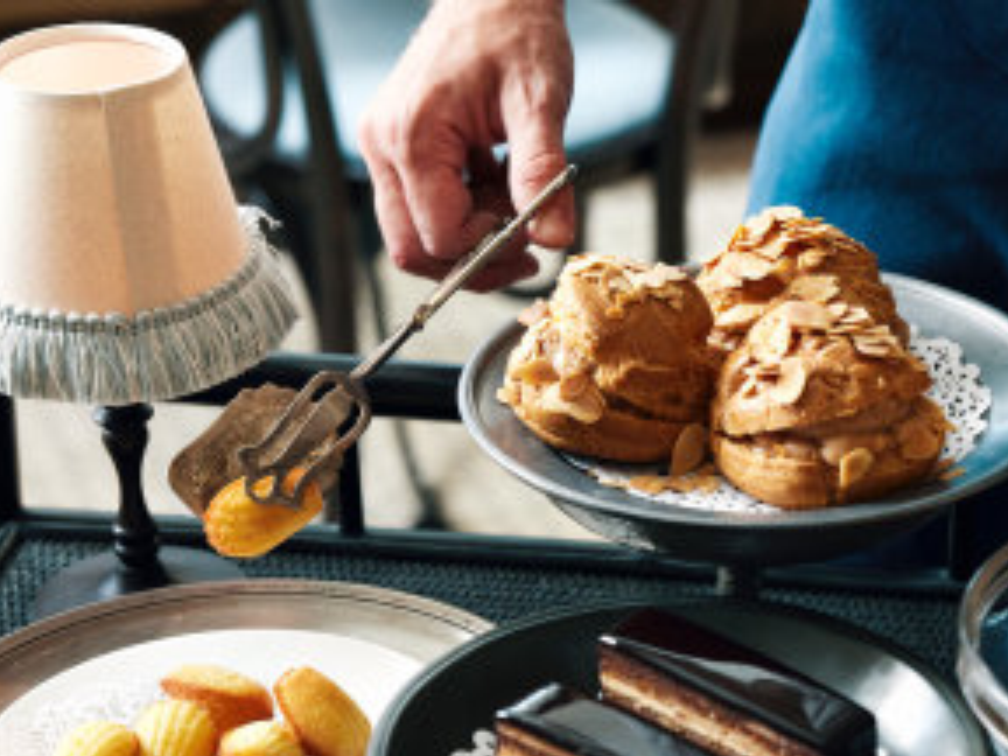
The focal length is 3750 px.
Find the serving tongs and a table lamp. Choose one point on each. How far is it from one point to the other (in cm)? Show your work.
Serving tongs: at (344, 393), depth: about 161.3 cm
Table lamp: at (103, 264), depth: about 163.3 cm
Gap across the image: about 12.2 cm
Depth gap = 163.3 - 161.3 = 2.0 cm
Total distance = sqrt(gap across the image^2 + depth gap^2) = sqrt(12.2^2 + 2.0^2) = 12.4 cm
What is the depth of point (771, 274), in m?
1.60
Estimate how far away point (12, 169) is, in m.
1.61
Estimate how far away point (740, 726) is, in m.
1.42
